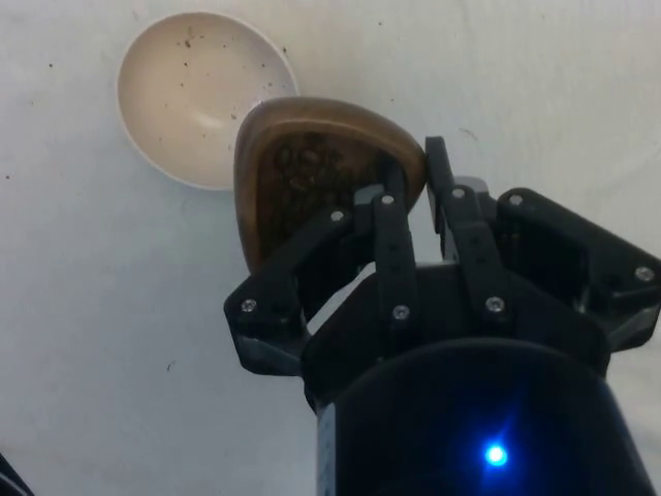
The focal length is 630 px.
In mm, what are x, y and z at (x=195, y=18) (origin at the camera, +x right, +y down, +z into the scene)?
(-84, -148, 389)

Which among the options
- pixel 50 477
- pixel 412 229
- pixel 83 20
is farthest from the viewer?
pixel 50 477

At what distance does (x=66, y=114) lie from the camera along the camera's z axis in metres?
0.472

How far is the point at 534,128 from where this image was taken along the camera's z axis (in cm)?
46.5

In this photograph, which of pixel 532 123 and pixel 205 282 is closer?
pixel 532 123

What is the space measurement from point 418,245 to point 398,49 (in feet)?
0.526

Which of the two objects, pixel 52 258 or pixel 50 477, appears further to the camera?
pixel 50 477

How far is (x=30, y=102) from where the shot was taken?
0.468m

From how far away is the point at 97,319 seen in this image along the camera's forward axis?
58.1cm

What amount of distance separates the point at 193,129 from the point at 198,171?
33 millimetres

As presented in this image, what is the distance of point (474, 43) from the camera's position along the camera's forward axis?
17.06 inches

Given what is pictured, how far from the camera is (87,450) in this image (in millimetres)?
683

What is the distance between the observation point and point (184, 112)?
456 millimetres

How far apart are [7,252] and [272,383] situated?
10.42 inches

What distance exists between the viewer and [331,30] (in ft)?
1.416

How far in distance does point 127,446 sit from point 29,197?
0.987ft

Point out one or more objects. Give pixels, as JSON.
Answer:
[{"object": "cup", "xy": [309, 171]}]

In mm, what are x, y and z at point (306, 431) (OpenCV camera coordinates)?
(-27, 179, 653)
